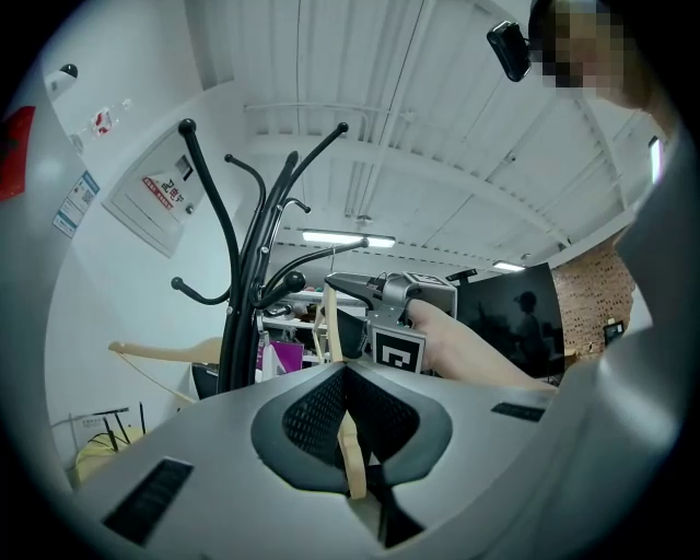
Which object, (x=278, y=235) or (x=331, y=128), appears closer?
(x=331, y=128)

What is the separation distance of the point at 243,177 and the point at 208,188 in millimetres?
1576

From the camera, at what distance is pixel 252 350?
0.655 feet

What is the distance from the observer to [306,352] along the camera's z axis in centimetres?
212.9

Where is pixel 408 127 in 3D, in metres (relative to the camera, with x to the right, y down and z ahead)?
(0.535, -1.295, 1.114)

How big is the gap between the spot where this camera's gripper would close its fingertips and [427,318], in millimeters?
100

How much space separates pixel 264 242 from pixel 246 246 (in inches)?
1.24

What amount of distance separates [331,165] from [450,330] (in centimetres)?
190.0

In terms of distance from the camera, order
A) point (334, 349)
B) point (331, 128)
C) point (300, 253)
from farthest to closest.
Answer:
point (300, 253), point (331, 128), point (334, 349)

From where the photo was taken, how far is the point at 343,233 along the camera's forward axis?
1987 millimetres

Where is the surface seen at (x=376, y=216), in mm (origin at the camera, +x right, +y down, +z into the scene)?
(420, -844, 2291)

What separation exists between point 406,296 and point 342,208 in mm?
2212

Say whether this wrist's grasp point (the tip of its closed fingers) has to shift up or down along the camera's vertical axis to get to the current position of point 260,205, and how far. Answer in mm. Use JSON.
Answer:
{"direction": "up", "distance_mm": 187}

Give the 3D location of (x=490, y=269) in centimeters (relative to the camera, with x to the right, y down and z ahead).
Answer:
(340.0, -10.8, 320.3)

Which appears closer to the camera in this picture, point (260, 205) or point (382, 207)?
point (260, 205)

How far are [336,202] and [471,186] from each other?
5.427 feet

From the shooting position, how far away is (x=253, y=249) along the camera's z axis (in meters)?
0.242

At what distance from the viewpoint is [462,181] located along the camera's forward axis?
1410 mm

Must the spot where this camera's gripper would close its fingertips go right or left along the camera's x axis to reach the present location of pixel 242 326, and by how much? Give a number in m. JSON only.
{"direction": "left", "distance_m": 0.152}

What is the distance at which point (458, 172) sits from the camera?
4.623 ft

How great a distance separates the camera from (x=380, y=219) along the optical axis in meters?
2.353

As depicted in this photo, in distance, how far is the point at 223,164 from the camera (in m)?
0.930

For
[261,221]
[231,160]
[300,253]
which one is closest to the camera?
[261,221]

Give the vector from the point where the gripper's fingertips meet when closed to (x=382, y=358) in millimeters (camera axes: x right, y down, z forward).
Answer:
(28, 35, 49)

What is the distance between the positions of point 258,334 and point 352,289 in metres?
0.151

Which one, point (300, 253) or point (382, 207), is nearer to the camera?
point (382, 207)

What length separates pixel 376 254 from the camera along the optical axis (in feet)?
10.836
